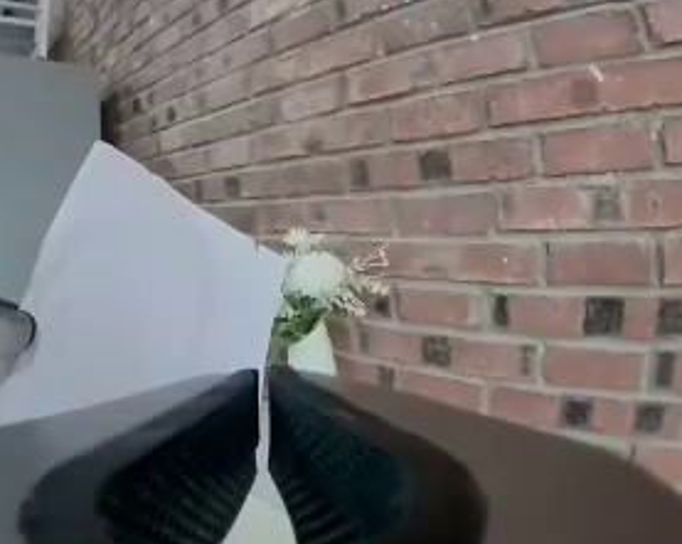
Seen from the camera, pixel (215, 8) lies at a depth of 54.7 centimetres.
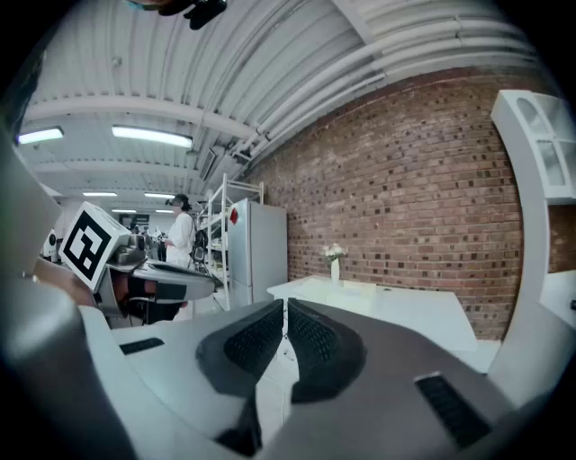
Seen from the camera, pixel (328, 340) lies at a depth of 6.0 centimetres.
